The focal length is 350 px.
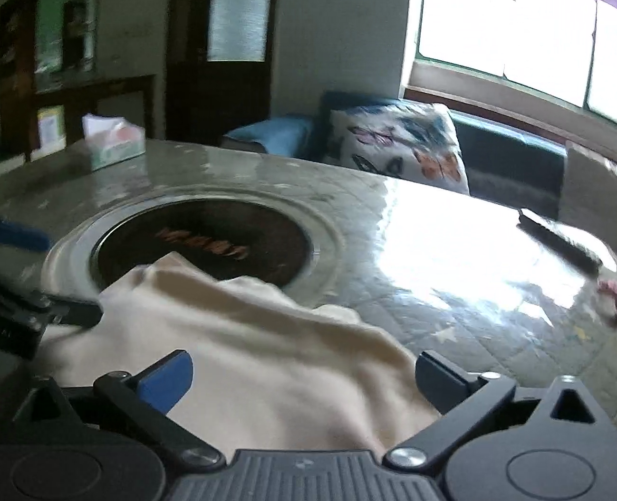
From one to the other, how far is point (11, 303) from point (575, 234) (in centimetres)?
73.2

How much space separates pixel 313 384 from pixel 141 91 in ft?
8.987

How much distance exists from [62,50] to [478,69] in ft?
12.008

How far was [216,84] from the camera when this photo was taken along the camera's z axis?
7.665 ft

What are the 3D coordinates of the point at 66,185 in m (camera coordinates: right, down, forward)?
(-0.397, -0.113, 0.478)

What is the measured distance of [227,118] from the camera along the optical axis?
7.852 feet

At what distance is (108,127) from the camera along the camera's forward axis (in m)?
0.551

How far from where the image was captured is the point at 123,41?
6.969 ft

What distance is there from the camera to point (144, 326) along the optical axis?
0.675 feet

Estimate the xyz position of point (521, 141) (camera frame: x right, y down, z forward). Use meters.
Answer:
(1.117, -0.587, 1.558)

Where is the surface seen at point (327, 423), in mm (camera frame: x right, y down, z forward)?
(10, 85, 160)

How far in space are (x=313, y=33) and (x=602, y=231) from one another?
6.342 ft

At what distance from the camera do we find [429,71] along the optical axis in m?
2.171

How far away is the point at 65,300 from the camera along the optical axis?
0.566ft

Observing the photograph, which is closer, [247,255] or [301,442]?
[301,442]

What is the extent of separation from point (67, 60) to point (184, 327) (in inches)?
145.27

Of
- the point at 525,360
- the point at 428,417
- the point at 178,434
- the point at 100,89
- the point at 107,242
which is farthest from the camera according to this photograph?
the point at 100,89

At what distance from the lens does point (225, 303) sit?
240 mm

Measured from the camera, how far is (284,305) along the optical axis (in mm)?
264

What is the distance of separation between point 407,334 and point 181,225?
275 mm

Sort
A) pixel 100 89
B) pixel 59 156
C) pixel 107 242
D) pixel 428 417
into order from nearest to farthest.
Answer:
pixel 428 417 → pixel 107 242 → pixel 59 156 → pixel 100 89

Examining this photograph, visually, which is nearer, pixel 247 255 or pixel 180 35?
pixel 247 255

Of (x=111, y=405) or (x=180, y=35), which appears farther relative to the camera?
(x=180, y=35)
